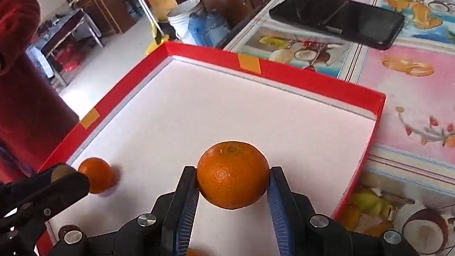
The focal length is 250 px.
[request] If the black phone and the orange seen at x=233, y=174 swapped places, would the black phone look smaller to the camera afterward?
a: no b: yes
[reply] a
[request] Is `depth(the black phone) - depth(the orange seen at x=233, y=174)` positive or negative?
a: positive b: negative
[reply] a
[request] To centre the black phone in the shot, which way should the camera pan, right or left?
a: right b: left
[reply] a
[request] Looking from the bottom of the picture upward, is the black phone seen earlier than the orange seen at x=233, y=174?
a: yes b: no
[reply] b
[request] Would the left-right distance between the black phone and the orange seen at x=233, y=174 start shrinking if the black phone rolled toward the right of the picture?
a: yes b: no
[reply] b
